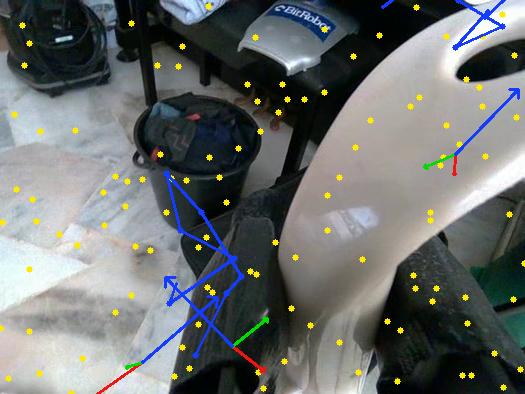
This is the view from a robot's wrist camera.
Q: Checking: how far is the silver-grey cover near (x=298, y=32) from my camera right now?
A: 25.1 inches
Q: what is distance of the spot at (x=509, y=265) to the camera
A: 32.1 inches
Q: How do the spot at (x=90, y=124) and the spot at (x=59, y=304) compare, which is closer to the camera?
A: the spot at (x=59, y=304)
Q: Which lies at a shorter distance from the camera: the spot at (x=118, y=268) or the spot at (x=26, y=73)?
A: the spot at (x=118, y=268)
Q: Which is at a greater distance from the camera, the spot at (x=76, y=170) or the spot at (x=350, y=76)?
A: the spot at (x=76, y=170)
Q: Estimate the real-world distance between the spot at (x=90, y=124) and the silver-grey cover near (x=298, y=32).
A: 30.7 inches
